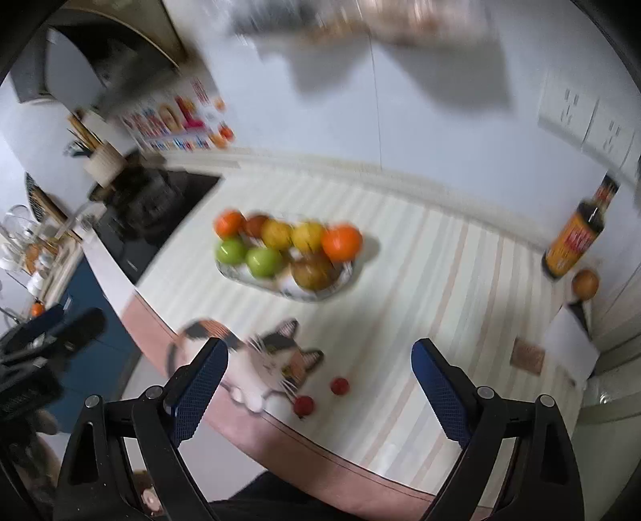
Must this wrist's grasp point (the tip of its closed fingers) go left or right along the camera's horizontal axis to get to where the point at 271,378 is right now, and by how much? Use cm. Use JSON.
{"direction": "left", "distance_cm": 7.6}

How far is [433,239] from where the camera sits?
1.396ft

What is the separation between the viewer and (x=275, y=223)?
1.426 feet

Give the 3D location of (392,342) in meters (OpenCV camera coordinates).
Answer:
(0.110, 0.106, 0.351)

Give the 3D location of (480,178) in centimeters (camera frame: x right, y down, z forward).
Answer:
(29.1, -16.9, 35.5)

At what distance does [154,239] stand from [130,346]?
1103mm

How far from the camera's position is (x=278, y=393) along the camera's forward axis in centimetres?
34.2

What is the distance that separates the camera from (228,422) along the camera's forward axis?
32.7cm

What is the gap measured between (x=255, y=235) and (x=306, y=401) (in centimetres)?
30.4

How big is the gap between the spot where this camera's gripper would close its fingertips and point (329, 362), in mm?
247

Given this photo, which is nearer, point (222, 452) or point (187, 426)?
point (187, 426)

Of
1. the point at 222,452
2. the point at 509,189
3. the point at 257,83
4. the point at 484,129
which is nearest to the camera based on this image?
the point at 484,129

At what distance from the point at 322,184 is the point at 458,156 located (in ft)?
1.024

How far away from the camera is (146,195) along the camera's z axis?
66.6 cm

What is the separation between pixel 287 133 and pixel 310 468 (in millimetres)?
649

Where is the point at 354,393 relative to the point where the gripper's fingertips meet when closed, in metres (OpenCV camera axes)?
(0.050, 0.138, 0.194)

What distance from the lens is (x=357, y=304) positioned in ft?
1.290

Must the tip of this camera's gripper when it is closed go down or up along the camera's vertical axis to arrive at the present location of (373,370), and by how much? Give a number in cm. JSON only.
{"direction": "down", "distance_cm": 10.6}

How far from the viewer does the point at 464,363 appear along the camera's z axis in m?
0.309

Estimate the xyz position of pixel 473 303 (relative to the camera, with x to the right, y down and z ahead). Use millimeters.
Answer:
(256, 51, 351)

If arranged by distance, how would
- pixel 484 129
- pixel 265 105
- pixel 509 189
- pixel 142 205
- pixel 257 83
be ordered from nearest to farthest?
1. pixel 484 129
2. pixel 509 189
3. pixel 257 83
4. pixel 265 105
5. pixel 142 205

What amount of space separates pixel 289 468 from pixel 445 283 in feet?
1.257

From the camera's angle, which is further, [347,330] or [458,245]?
[458,245]

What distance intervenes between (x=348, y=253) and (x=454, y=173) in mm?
257

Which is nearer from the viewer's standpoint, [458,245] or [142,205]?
[458,245]

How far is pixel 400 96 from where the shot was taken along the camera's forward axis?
31.1 cm

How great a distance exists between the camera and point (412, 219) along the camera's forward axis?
0.457 meters
